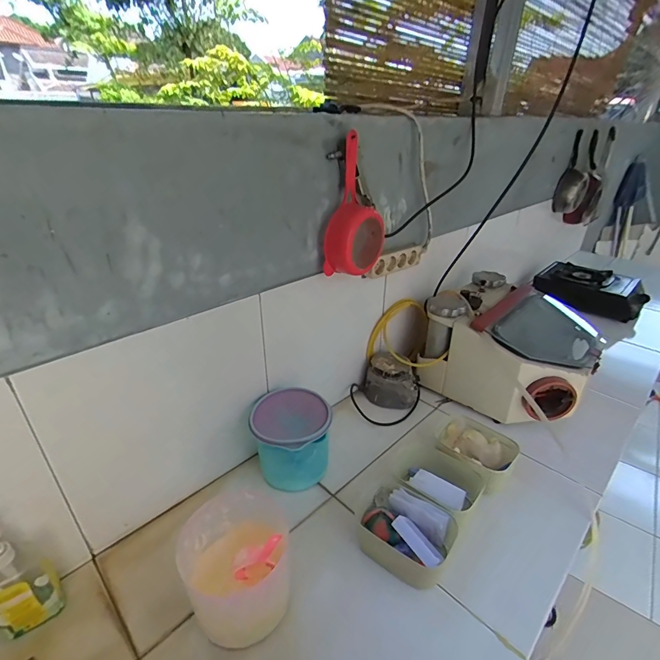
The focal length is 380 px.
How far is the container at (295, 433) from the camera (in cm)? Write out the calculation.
Edge pixels: (290, 387), (290, 491)
Actual size: about 22.2 cm
Size in pixels = 491 - 387 = 104 px
Depth = focal length * actual size / size in pixels = 380 * 22.2 / 104 = 81.1 cm
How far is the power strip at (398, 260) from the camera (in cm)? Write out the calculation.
Edge pixels: (366, 274), (423, 254)
Actual size: about 15.9 cm
Size in pixels = sqrt((423 - 366)^2 + (274 - 254)^2) = 60 px
Depth = focal length * actual size / size in pixels = 380 * 15.9 / 60 = 100.7 cm
